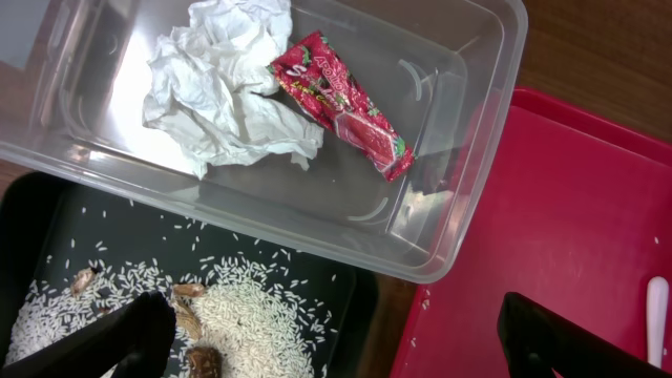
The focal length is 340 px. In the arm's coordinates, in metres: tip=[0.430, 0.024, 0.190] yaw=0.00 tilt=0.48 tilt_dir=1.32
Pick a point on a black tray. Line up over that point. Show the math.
Black tray: at (32, 225)
Where the gripper would land: (311, 250)
Gap right in the picture ≈ -0.204 m
Gap up in the picture ≈ 0.006 m
Picture right, in the arm's axes = (cos(yaw), sin(yaw)) = (cos(0.00), sin(0.00)) = (1.000, 0.000)
Picture up, in the arm's axes = (-sin(yaw), cos(yaw)) = (0.000, 1.000)
Move = gap right · picture right + gap up · picture up = -0.204 · (1.000, 0.000) + 0.006 · (0.000, 1.000) = (-0.204, 0.006) m
Goal = tip + move = (0.430, 0.024) + (-0.204, 0.006) = (0.226, 0.030) m
Distance to move = √((-0.204)² + 0.006²) = 0.204 m
Already lined up (within 0.02 m)? 0.204 ≥ 0.02, so no
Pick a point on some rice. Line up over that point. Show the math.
Rice: at (263, 315)
Where the gripper would land: (311, 250)
Gap right in the picture ≈ -0.034 m
Gap up in the picture ≈ -0.071 m
Picture right, in the arm's axes = (cos(yaw), sin(yaw)) = (cos(0.00), sin(0.00)) = (1.000, 0.000)
Picture up, in the arm's axes = (-sin(yaw), cos(yaw)) = (0.000, 1.000)
Move = gap right · picture right + gap up · picture up = -0.034 · (1.000, 0.000) + (-0.071) · (0.000, 1.000) = (-0.034, -0.071) m
Goal = tip + move = (0.430, 0.024) + (-0.034, -0.071) = (0.396, -0.047) m
Distance to move = √((-0.034)² + (-0.071)²) = 0.079 m
Already lined up (within 0.02 m)? 0.079 ≥ 0.02, so no
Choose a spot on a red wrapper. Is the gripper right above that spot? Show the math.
Red wrapper: at (347, 102)
Where the gripper would land: (311, 250)
Gap right in the picture ≈ 0.032 m
Gap up in the picture ≈ 0.106 m
Picture right, in the arm's axes = (cos(yaw), sin(yaw)) = (cos(0.00), sin(0.00)) = (1.000, 0.000)
Picture up, in the arm's axes = (-sin(yaw), cos(yaw)) = (0.000, 1.000)
Move = gap right · picture right + gap up · picture up = 0.032 · (1.000, 0.000) + 0.106 · (0.000, 1.000) = (0.032, 0.106) m
Goal = tip + move = (0.430, 0.024) + (0.032, 0.106) = (0.462, 0.130) m
Distance to move = √(0.032² + 0.106²) = 0.111 m
Lined up (within 0.02 m)? 0.111 ≥ 0.02, so no
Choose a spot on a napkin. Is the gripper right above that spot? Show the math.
Napkin: at (226, 88)
Where the gripper would land: (311, 250)
Gap right in the picture ≈ -0.058 m
Gap up in the picture ≈ 0.105 m
Picture right, in the arm's axes = (cos(yaw), sin(yaw)) = (cos(0.00), sin(0.00)) = (1.000, 0.000)
Picture up, in the arm's axes = (-sin(yaw), cos(yaw)) = (0.000, 1.000)
Move = gap right · picture right + gap up · picture up = -0.058 · (1.000, 0.000) + 0.105 · (0.000, 1.000) = (-0.058, 0.105) m
Goal = tip + move = (0.430, 0.024) + (-0.058, 0.105) = (0.372, 0.129) m
Distance to move = √((-0.058)² + 0.105²) = 0.120 m
Lined up (within 0.02 m)? 0.120 ≥ 0.02, so no
